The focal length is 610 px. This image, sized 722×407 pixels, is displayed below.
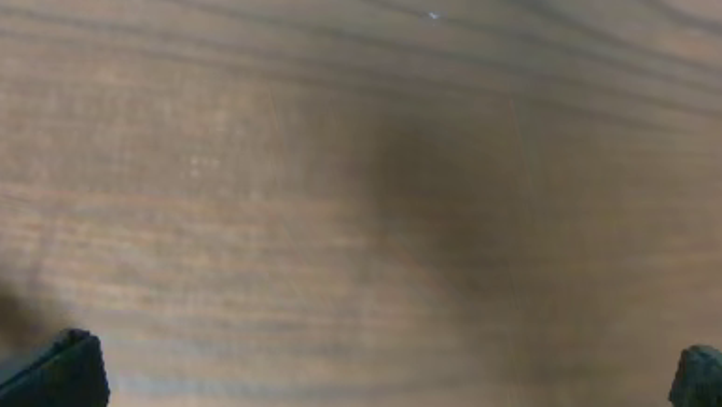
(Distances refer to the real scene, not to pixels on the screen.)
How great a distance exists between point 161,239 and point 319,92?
0.332 ft

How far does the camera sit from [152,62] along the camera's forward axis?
0.959ft

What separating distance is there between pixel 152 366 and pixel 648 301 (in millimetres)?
228

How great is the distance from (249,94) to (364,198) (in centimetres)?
7.6

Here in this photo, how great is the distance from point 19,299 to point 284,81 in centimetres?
15.0

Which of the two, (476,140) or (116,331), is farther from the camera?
(476,140)

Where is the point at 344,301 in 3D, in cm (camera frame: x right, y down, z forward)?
(-0.7, 4.3, 27.5)

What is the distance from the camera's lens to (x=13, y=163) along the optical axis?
0.28 m

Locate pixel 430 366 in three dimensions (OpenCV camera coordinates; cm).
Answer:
(3.1, 7.2, 27.2)

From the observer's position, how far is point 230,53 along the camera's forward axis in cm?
29.7

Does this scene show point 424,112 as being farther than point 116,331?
Yes

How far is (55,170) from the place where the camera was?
27.6cm

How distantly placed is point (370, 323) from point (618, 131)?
0.16 meters

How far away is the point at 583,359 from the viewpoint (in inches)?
10.97

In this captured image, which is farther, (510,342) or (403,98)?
(403,98)

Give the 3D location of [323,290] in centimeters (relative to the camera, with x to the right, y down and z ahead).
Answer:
(-1.6, 3.8, 27.5)

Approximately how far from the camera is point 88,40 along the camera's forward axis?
0.29 m

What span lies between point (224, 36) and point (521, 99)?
0.503 feet

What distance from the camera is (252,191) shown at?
28.3cm

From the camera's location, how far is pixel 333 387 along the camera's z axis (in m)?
0.27

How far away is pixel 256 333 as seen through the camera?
0.27 meters
